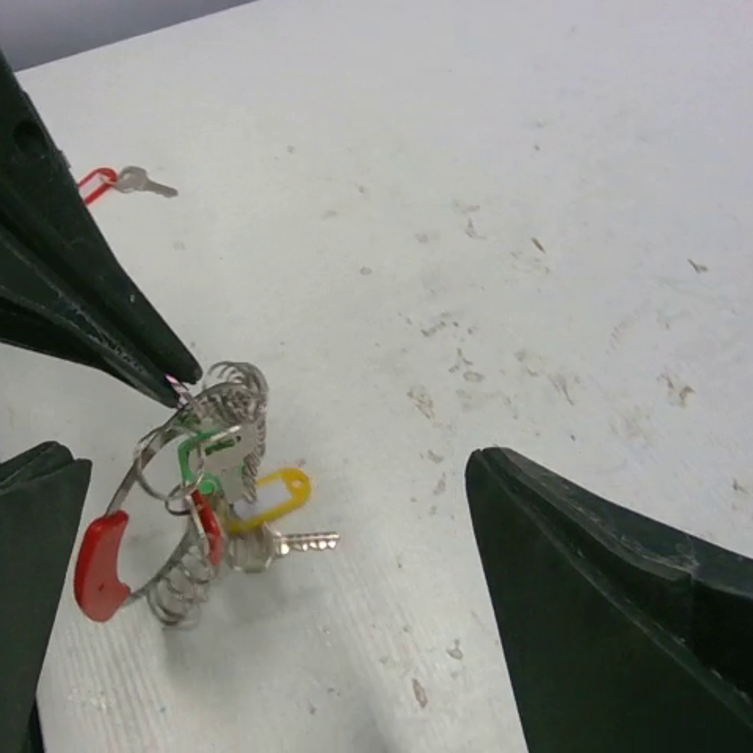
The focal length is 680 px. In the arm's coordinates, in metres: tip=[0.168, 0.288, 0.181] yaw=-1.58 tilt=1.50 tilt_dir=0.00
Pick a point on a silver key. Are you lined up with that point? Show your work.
Silver key: pixel (132, 179)
Going straight down, the gripper lands at: (325, 661)
Gap right in the picture ≈ -0.131 m
Gap up in the picture ≈ 0.339 m
Picture right, in the arm's axes = (cos(yaw), sin(yaw)) = (cos(-1.58), sin(-1.58)) = (-0.009, -1.000)
Picture up, in the arm's axes = (-sin(yaw), cos(yaw)) = (1.000, -0.009)
Move = gap right × picture right + gap up × picture up = -0.131 × (-0.009, -1.000) + 0.339 × (1.000, -0.009) = (0.340, 0.128) m
Target = tip + move = (0.168, 0.288) + (0.340, 0.128) = (0.508, 0.416) m
Distance to move = √(0.340² + 0.128²) = 0.363 m
Lined up (within 0.02 m)? 0.363 ≥ 0.02, so no
